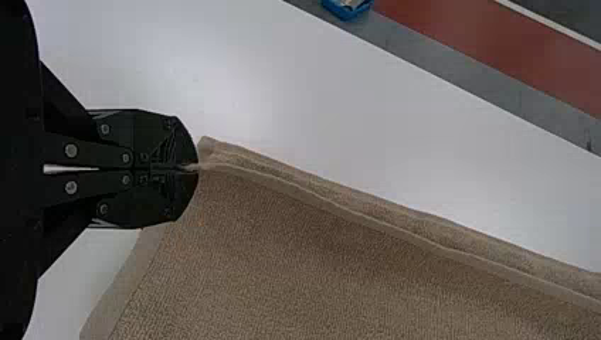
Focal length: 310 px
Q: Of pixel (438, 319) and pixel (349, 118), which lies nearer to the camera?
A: pixel (438, 319)
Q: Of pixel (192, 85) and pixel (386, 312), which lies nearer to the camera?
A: pixel (386, 312)
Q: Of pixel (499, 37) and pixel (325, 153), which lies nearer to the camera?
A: pixel (325, 153)
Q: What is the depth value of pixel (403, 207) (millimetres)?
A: 279
